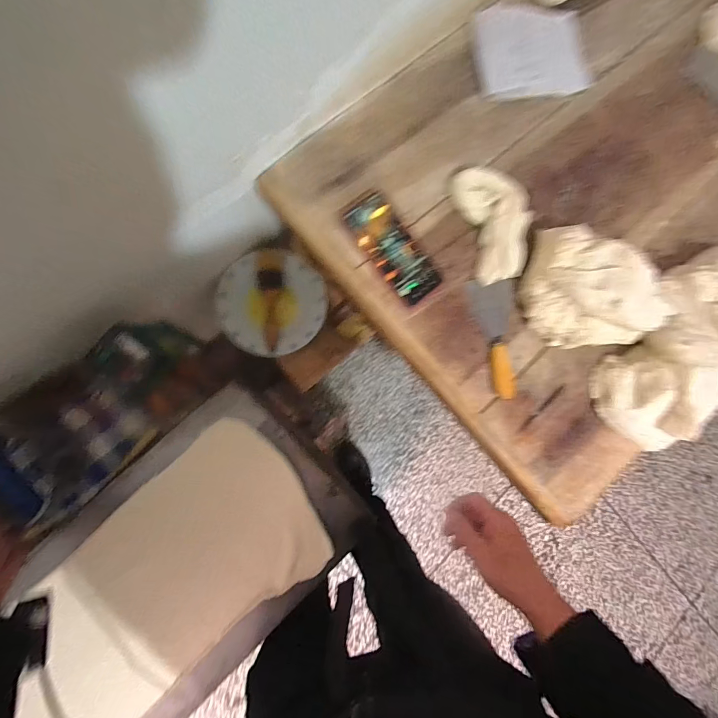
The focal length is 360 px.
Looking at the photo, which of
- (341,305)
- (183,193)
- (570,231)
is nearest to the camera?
(183,193)

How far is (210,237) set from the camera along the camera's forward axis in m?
0.51

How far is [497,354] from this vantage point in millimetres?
539

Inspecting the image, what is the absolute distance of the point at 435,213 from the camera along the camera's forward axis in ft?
1.77

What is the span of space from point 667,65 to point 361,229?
0.64m

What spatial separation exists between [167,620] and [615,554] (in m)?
1.58

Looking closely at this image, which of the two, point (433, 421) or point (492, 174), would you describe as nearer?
point (492, 174)

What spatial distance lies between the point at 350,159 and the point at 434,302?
0.24m

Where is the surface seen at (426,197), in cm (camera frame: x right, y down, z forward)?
(9.9, -23.8, 53.8)

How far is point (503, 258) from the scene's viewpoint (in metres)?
0.53

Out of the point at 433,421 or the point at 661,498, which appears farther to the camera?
the point at 661,498

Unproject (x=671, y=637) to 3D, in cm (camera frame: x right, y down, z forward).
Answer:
(124.1, 110.6, 144.7)

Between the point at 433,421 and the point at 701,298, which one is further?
the point at 433,421

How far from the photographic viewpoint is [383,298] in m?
0.52

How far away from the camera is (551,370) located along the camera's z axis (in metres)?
0.57

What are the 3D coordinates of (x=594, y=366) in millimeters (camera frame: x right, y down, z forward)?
(378, 12, 583)

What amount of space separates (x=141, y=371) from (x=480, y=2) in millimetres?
733

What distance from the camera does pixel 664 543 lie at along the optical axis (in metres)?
1.46

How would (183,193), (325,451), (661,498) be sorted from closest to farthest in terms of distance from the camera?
(183,193), (325,451), (661,498)

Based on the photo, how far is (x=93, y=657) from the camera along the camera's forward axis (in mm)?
508

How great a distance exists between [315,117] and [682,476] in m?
1.87

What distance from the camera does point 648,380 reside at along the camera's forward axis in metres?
0.54

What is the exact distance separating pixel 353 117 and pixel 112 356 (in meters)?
0.47
